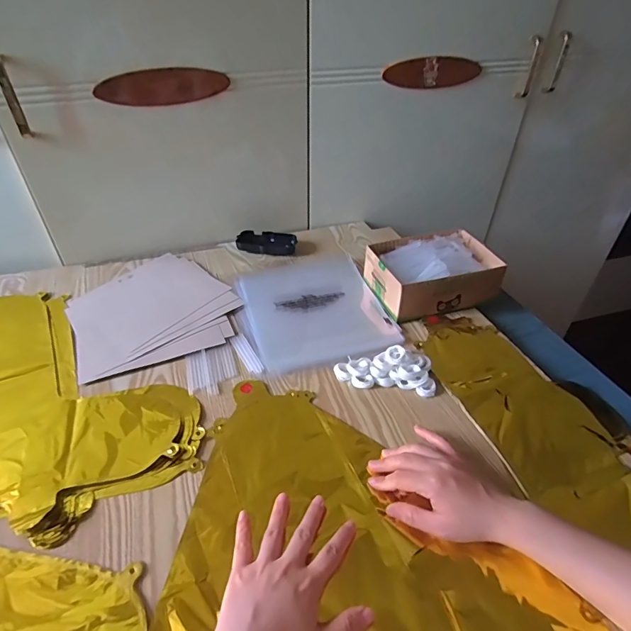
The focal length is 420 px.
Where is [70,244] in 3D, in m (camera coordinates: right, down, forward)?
(-0.422, -0.121, 0.722)

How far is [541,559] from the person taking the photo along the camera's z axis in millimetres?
365

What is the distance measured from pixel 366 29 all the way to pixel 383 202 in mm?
424

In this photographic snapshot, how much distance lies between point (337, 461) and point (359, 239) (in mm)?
506

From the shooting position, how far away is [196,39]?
2.086 ft

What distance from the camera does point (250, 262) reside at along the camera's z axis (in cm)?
77.6

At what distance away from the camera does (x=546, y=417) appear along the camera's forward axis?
0.521m

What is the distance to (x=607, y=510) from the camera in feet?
1.440

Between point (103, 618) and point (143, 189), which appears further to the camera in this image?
point (143, 189)

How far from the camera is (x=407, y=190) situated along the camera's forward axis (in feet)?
3.725

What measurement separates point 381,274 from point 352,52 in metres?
0.778

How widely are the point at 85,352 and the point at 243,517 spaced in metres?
0.341

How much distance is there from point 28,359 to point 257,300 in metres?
0.325

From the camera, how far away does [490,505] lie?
1.277 feet

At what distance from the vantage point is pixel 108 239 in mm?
742

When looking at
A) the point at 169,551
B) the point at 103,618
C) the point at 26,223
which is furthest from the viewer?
the point at 26,223

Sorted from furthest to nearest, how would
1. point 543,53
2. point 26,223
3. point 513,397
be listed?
point 26,223 → point 543,53 → point 513,397

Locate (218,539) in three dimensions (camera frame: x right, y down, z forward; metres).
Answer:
(-0.092, 0.213, 0.399)

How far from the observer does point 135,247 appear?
769 millimetres

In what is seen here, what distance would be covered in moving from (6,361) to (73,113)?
37.2cm

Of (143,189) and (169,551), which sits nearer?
(169,551)

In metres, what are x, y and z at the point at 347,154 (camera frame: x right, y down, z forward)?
(0.082, -0.421, 1.095)

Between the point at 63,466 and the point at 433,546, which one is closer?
the point at 433,546
